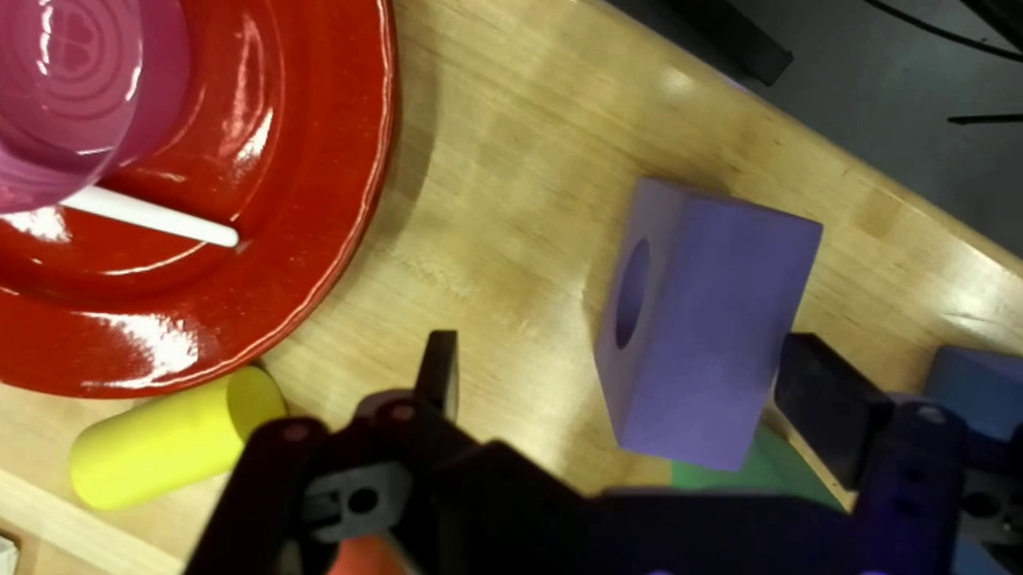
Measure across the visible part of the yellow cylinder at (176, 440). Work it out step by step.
Real size ≈ 3.6 cm
Edges: (161, 397), (192, 482)
Apparent size = √((192 − 161)² + (482 − 397)²) = 90 px
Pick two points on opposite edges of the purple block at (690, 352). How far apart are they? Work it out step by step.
Real size ≈ 7.5 cm
Edges: (663, 456), (732, 198)
Apparent size = √((732 − 663)² + (456 − 198)²) = 267 px
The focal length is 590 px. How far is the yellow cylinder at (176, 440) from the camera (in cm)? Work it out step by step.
Distance = focal length × real size ÷ apparent size = 590 × 3.6 ÷ 90 = 23.6 cm
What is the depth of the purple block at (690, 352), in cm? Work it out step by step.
Distance = focal length × real size ÷ apparent size = 590 × 7.5 ÷ 267 = 16.6 cm
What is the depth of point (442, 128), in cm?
22.6
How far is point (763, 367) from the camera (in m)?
0.16
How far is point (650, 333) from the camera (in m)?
0.16
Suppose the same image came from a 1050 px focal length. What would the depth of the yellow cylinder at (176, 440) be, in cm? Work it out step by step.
Distance = focal length × real size ÷ apparent size = 1050 × 3.6 ÷ 90 = 42.0 cm
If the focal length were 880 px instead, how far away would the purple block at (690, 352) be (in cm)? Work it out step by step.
Distance = focal length × real size ÷ apparent size = 880 × 7.5 ÷ 267 = 24.7 cm
